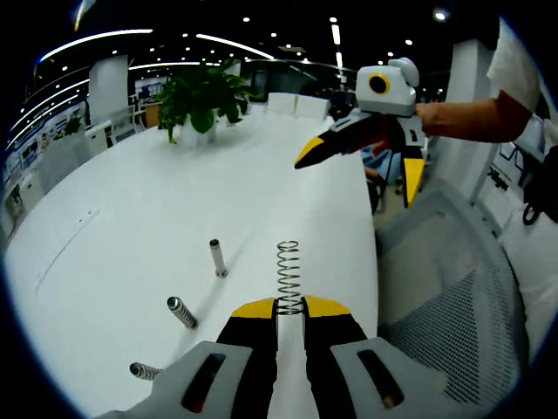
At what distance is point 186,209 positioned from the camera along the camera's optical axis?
31.2 cm

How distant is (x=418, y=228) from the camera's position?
242 mm

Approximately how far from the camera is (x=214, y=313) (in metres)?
0.180

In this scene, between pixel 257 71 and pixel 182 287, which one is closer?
pixel 182 287

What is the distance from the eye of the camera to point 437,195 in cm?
22.4

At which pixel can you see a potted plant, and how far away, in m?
(200, 95), 0.424 m

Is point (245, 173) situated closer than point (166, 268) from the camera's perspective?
No

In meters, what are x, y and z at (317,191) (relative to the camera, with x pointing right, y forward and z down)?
(0.071, 0.410, -0.047)

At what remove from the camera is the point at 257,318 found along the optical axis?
0.080 m

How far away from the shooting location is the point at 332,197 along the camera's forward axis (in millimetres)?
400

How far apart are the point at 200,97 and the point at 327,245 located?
52.8 centimetres

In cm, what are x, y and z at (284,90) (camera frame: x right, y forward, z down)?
(-4.4, 452.2, -353.3)

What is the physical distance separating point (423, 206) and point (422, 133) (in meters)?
0.143

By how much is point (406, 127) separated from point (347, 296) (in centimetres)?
22.6

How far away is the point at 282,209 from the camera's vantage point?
34.8 cm

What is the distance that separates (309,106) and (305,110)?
1.95 inches

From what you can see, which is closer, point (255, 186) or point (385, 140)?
point (385, 140)

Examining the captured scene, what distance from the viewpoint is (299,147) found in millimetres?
636
